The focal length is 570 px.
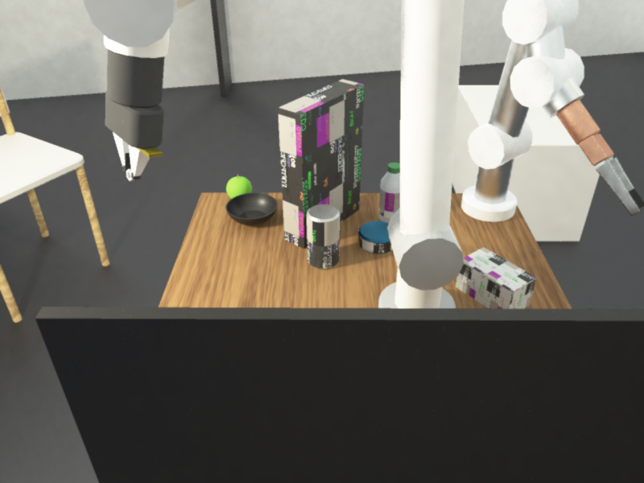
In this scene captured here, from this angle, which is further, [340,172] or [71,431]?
[71,431]

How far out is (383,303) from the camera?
103.2cm

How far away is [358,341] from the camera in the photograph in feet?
2.17

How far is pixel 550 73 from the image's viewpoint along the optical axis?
105.9 centimetres

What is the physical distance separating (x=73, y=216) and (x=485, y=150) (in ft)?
6.39

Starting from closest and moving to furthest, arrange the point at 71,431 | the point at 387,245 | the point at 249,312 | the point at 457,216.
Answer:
the point at 249,312 → the point at 387,245 → the point at 457,216 → the point at 71,431

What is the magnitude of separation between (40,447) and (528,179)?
1862 millimetres

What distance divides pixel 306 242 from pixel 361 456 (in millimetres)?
542

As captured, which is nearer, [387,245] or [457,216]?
[387,245]

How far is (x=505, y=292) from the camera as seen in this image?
102.1cm

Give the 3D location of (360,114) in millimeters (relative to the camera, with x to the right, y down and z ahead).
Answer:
(83, -274, 1226)

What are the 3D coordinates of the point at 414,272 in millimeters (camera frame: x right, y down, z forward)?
(150, 50, 925)

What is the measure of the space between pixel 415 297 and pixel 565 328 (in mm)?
353

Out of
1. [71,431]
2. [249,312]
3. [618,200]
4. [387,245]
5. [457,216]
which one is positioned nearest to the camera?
[249,312]

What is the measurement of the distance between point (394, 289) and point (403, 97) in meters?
0.39

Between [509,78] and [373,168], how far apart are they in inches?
68.64

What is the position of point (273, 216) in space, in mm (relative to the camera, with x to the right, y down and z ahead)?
(-115, -58, 1346)

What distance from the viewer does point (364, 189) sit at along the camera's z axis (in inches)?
106.79

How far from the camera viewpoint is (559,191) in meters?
2.21

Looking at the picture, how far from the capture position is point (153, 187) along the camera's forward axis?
274.2cm

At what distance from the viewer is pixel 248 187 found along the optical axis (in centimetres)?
138.3

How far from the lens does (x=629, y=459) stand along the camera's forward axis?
0.78 metres

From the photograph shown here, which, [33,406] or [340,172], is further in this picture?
[33,406]
